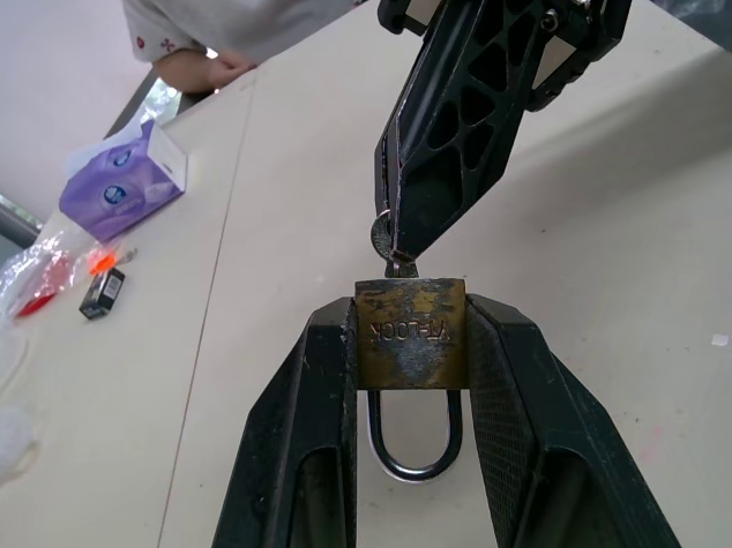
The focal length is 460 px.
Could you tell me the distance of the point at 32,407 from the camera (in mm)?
386

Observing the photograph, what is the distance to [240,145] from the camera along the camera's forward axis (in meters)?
0.514

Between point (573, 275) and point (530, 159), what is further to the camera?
point (530, 159)

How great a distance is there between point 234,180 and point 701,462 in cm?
43.1

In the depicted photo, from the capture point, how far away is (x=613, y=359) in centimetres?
18.5

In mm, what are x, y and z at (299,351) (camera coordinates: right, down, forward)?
(-11, 13, 76)

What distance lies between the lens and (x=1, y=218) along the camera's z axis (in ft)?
2.782

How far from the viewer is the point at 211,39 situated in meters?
0.805

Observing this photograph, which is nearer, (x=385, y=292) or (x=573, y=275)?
(x=385, y=292)

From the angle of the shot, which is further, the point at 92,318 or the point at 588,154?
the point at 92,318

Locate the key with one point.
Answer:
(388,242)

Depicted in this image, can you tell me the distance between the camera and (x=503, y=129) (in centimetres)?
10.7

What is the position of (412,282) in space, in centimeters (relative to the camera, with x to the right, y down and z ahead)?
(1.0, 0.2, 9.3)

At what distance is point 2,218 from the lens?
84.8cm

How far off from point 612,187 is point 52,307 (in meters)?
0.542

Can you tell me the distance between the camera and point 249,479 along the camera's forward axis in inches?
2.26

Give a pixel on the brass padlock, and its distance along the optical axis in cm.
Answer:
[410, 333], 9.3 cm

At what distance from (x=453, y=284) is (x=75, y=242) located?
595mm

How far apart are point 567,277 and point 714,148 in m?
0.099
